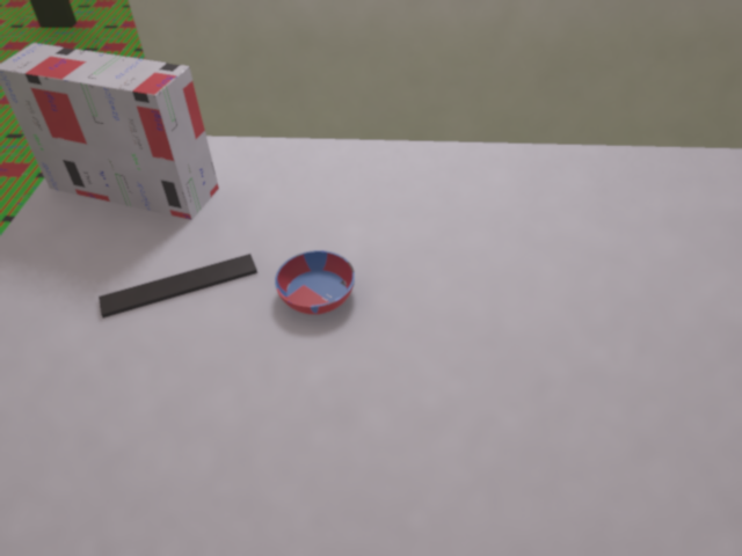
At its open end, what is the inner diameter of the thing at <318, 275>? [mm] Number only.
69

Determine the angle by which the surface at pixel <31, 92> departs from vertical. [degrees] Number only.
0

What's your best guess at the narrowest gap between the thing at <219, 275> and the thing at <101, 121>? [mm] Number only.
81

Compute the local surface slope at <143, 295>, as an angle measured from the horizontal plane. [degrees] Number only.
2

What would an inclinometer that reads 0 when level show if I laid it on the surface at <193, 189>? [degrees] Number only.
90

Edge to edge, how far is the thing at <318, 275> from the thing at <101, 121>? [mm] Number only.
140

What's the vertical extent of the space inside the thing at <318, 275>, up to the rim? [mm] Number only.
18

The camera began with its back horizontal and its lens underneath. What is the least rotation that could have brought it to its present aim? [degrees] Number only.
45

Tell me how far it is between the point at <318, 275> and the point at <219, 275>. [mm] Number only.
93

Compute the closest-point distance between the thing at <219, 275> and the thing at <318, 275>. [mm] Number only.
30

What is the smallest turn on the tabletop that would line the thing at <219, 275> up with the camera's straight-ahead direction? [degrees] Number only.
70

